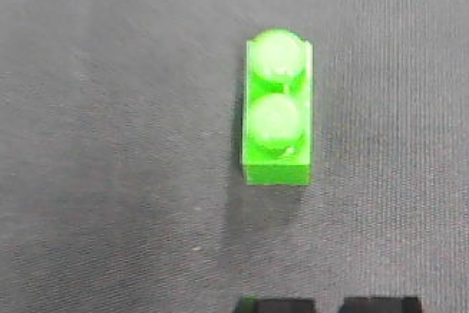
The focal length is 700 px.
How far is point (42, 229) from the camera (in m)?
0.34
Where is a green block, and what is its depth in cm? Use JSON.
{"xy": [280, 56], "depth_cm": 32.4}
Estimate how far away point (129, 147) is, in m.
0.35
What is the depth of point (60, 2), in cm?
37.9
